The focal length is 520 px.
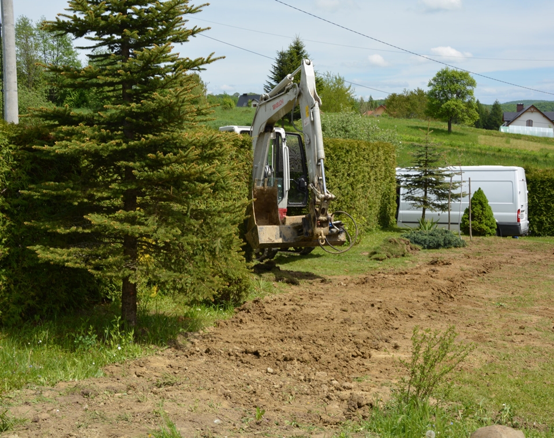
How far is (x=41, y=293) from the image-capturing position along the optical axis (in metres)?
6.24

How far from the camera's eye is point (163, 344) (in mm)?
5855

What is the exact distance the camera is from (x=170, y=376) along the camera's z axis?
4988 millimetres

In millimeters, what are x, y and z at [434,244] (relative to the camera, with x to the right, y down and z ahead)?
(4466, 727, 14750)

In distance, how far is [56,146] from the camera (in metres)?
5.21

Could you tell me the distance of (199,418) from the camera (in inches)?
161

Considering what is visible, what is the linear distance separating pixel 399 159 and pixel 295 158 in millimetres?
27085

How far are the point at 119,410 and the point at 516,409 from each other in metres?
3.32

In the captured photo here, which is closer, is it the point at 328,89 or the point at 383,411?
the point at 383,411

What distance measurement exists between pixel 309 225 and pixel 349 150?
623 centimetres

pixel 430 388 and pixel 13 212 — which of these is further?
pixel 13 212

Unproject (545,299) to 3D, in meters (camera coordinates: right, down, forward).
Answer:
(4.61, 1.39, 8.95)

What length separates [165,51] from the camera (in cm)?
550

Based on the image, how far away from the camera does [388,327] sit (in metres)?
7.18

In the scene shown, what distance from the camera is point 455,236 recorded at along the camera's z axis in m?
15.3

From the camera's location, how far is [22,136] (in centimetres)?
602

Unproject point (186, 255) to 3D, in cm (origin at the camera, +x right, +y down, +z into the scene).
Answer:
(-103, 42, 591)

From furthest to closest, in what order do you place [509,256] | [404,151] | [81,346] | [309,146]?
[404,151]
[509,256]
[309,146]
[81,346]

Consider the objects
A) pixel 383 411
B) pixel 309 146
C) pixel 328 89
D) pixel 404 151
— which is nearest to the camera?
pixel 383 411

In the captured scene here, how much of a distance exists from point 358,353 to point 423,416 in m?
2.00

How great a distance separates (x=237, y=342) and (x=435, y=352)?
8.32ft

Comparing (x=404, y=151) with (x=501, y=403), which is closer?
(x=501, y=403)

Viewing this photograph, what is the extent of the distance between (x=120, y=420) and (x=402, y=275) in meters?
7.94
